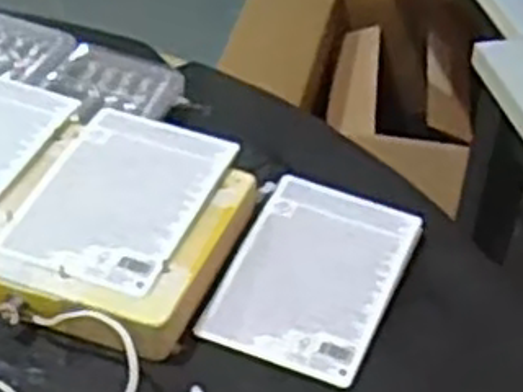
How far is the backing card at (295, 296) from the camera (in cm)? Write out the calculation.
Edge pixels: (348, 194), (270, 364)
Actual size ≈ 13.8 cm
Size in pixels = √((348 − 270)² + (364 − 194)²) = 187 px
Focal length ≈ 1020 px
Distance = focal length × actual size ÷ size in pixels = 1020 × 13.8 ÷ 187 = 75.3 cm
